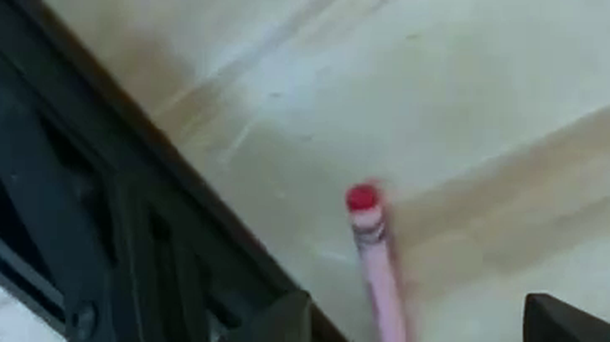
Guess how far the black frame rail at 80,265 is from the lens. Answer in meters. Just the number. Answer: 0.127
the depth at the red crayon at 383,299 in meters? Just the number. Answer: 0.157
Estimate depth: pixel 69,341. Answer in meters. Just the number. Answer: 0.126
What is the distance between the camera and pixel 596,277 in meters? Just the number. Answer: 0.134
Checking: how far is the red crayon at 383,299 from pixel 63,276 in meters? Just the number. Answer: 0.084
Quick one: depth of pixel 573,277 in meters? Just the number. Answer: 0.136
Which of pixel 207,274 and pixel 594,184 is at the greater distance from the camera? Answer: pixel 207,274
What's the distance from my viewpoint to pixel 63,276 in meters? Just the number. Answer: 0.128
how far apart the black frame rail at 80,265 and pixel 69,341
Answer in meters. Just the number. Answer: 0.017
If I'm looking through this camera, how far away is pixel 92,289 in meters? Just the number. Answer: 0.125
